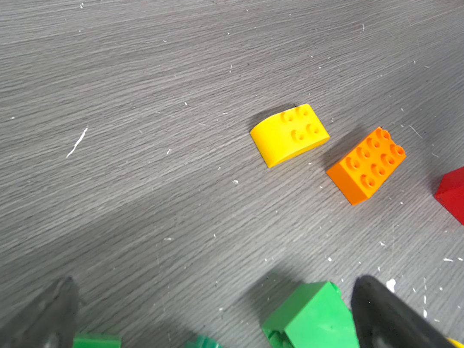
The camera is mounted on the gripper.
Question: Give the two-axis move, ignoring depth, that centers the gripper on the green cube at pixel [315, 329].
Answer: 55 mm right, 66 mm down

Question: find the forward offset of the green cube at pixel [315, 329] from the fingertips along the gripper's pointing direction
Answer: 28 mm

